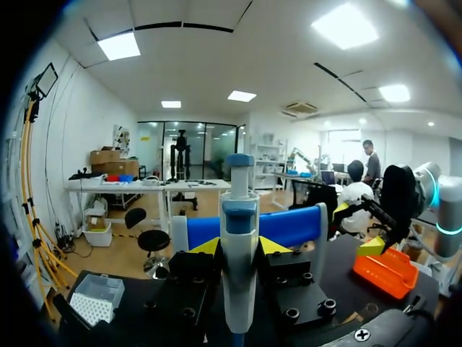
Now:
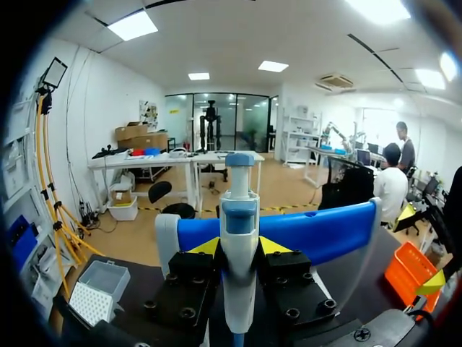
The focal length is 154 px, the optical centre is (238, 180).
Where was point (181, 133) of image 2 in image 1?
[151, 161]
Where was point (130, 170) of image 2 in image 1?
[103, 195]
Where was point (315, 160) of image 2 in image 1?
[282, 185]
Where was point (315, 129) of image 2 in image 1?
[281, 155]
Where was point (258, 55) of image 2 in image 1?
[228, 85]
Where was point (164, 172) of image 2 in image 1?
[135, 200]
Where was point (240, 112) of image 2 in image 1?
[208, 141]
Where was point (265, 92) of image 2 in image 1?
[232, 121]
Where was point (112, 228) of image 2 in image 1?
[87, 253]
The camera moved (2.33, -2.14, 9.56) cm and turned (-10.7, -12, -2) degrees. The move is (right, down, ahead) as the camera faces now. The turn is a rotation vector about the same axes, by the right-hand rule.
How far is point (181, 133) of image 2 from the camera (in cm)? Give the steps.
Match in image 1: (151, 161)
Lens distortion: too large to triangulate
Estimated depth ≈ 525.1 cm
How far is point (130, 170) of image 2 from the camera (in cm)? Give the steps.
Match in image 1: (103, 195)
Lens distortion: too large to triangulate
Estimated depth ≈ 249.1 cm
